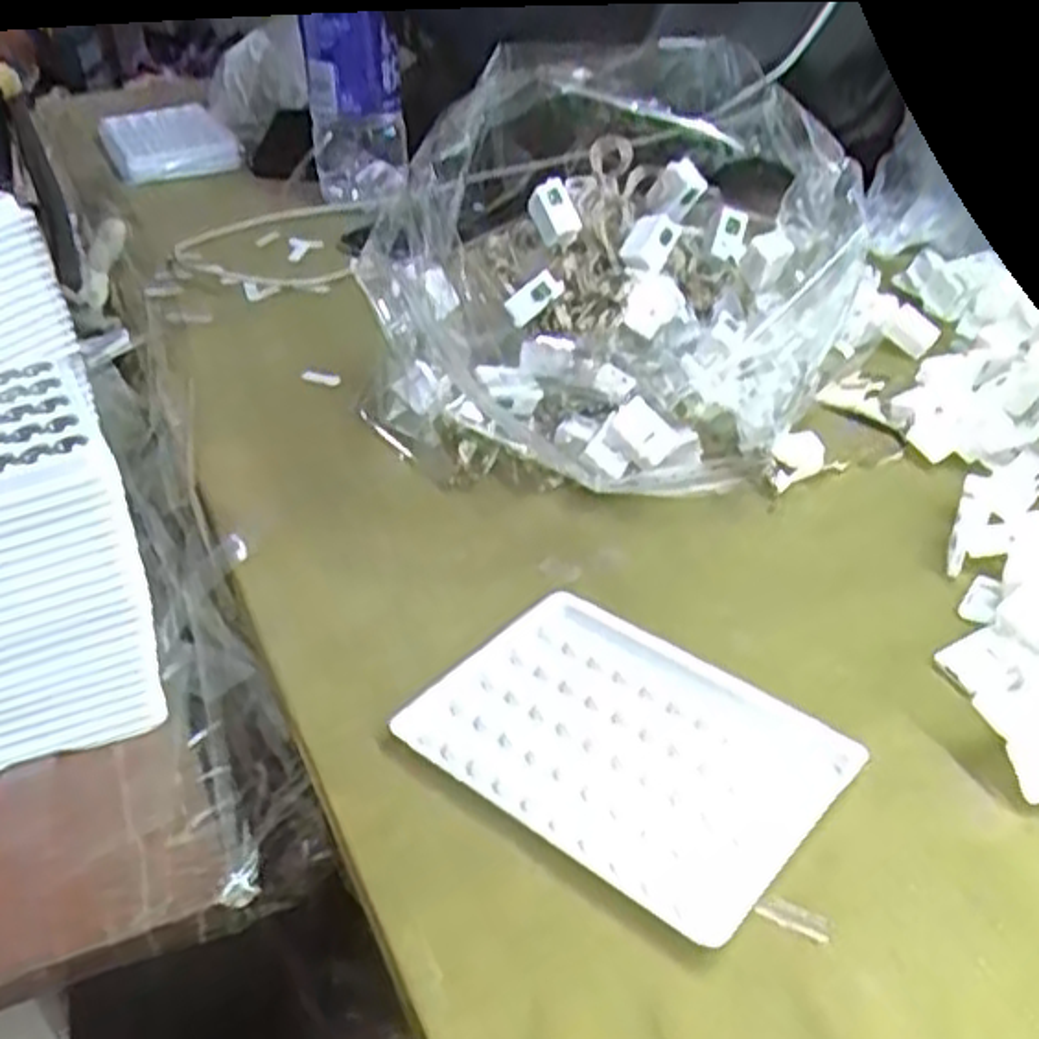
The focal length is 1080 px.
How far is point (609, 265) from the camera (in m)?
0.430
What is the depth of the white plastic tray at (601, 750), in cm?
36.0
